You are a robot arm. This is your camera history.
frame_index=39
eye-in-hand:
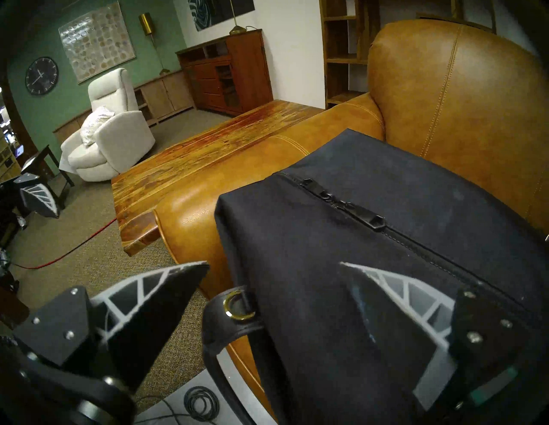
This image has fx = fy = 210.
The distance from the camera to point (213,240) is 381 mm.
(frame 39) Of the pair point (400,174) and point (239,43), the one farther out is point (239,43).
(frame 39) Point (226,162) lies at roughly 481 mm from the camera.
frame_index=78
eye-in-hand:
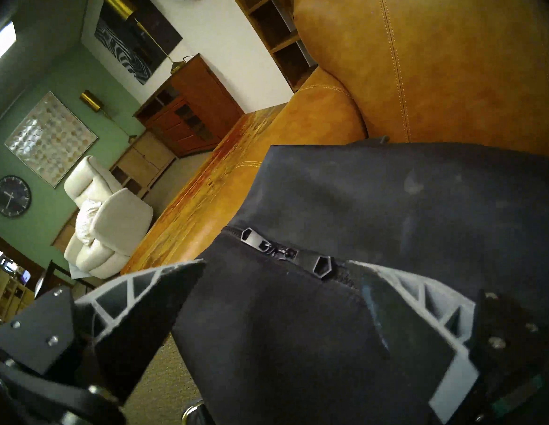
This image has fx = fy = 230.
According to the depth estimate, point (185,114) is 2388 mm from the camera.
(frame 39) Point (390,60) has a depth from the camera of 506 mm.
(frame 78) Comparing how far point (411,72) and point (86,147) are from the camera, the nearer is point (411,72).
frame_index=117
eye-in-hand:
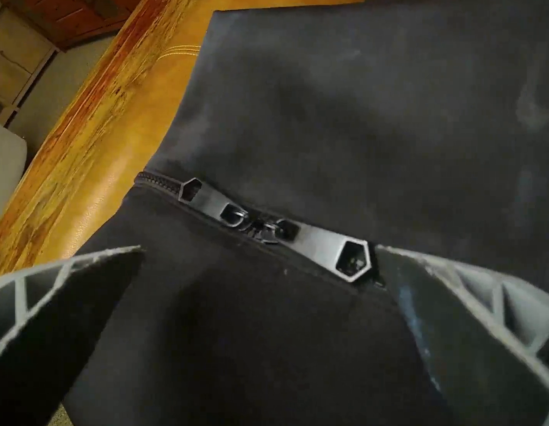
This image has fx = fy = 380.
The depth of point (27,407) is 65 mm.
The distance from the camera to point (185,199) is 153 mm.
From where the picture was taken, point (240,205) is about 139 mm away.
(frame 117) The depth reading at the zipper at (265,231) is 130 mm.
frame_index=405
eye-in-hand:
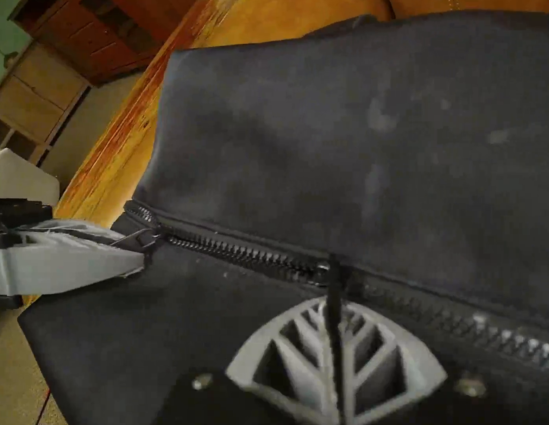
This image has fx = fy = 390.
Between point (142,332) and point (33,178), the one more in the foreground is point (142,332).
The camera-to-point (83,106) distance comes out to 3479 mm.
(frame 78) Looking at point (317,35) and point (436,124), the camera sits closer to point (436,124).
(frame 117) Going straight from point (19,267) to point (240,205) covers 913 mm.
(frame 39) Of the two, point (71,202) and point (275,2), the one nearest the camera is point (275,2).
